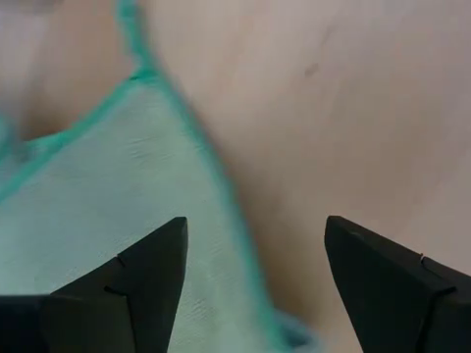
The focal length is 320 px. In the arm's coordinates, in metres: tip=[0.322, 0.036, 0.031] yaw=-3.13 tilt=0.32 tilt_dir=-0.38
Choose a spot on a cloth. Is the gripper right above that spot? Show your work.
Cloth: at (29, 209)
Spot straight below the gripper: (273, 202)
Error right in the image ≈ -0.111 m
Error up in the image ≈ -0.004 m
Image right, in the arm's axes = (cos(yaw), sin(yaw)) = (cos(-3.13), sin(-3.13)) = (-1.000, -0.012)
Image up, in the arm's axes = (-sin(yaw), cos(yaw)) = (0.012, -1.000)
Move = error right * image right + error up * image up = -0.111 * (-1.000, -0.012) + (-0.004) * (0.012, -1.000) = (0.111, 0.005) m
Target = tip + move = (0.322, 0.036) + (0.111, 0.005) = (0.433, 0.041) m
Distance to move = sqrt(0.111^2 + 0.005^2) = 0.111 m
Lined up (within 0.02 m)? 0.111 >= 0.02, so no
